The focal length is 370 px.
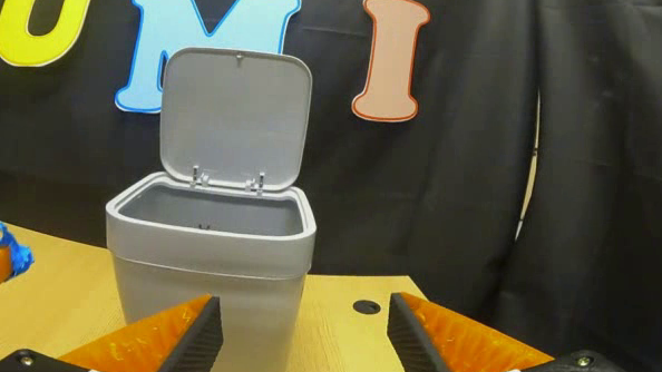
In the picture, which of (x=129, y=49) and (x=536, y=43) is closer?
(x=129, y=49)

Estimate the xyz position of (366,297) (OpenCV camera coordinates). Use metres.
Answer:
(0.073, 0.260, 0.690)

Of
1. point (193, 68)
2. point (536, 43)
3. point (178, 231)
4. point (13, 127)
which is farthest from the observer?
point (536, 43)

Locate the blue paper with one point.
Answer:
(17, 252)

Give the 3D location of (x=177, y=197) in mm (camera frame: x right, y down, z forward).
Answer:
(-208, 22, 452)

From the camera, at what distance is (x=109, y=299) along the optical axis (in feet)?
1.640

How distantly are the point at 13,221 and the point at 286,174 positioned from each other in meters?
0.713

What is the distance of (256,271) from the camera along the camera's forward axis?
0.998 ft

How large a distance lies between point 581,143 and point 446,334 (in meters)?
0.706

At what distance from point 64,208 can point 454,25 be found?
100.7 cm

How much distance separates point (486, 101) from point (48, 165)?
3.282 ft

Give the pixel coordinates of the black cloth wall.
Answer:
(649,106)

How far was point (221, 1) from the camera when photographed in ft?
1.880

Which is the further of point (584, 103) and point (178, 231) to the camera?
point (584, 103)

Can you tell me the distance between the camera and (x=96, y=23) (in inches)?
20.75

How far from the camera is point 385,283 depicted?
76.2 cm

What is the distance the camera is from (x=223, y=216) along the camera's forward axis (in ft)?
1.572

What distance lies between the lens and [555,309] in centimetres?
64.0

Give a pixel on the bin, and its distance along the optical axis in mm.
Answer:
[211,273], 297 mm

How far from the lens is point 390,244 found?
83.8 centimetres
